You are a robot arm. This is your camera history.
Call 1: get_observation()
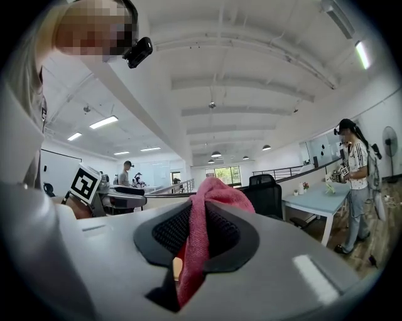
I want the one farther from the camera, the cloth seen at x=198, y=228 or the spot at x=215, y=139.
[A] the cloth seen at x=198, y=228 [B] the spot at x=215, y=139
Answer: [B] the spot at x=215, y=139
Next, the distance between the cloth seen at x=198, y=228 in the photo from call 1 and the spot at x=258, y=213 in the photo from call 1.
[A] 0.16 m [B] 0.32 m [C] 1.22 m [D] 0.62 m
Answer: [C] 1.22 m
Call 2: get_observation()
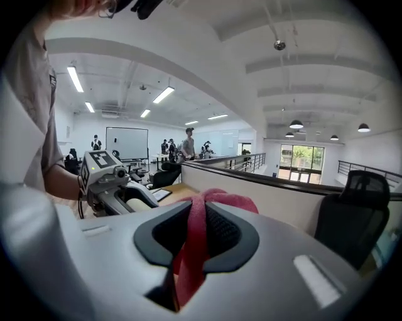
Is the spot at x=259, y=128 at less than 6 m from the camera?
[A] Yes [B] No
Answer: [A] Yes
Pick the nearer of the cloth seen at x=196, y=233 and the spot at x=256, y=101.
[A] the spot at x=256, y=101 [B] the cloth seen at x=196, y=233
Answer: [B] the cloth seen at x=196, y=233
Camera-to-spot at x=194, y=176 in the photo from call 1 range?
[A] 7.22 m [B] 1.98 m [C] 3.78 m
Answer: [A] 7.22 m
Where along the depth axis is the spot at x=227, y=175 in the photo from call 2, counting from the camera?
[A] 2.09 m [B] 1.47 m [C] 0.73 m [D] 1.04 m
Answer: [C] 0.73 m
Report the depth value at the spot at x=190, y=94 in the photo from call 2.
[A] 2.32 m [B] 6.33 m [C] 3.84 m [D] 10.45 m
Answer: [C] 3.84 m
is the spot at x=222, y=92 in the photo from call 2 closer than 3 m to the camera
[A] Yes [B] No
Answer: [A] Yes
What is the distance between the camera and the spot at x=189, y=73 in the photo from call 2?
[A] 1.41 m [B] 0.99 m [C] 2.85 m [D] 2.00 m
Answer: [B] 0.99 m
